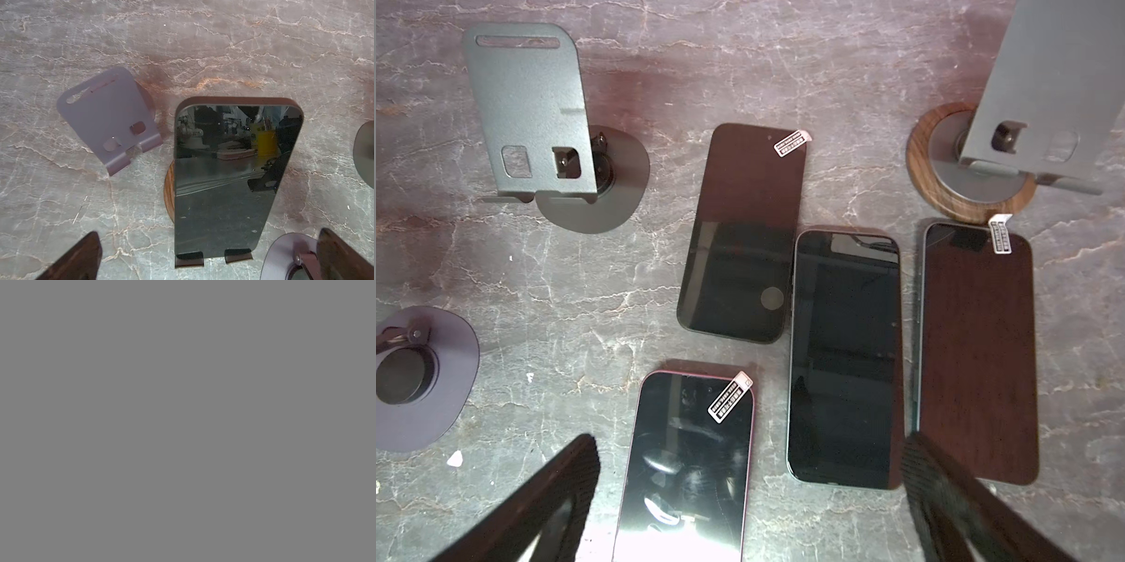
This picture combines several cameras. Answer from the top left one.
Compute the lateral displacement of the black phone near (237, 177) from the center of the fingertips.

Just about 1.9 cm to the right.

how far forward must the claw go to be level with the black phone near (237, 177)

It's 4.7 cm.

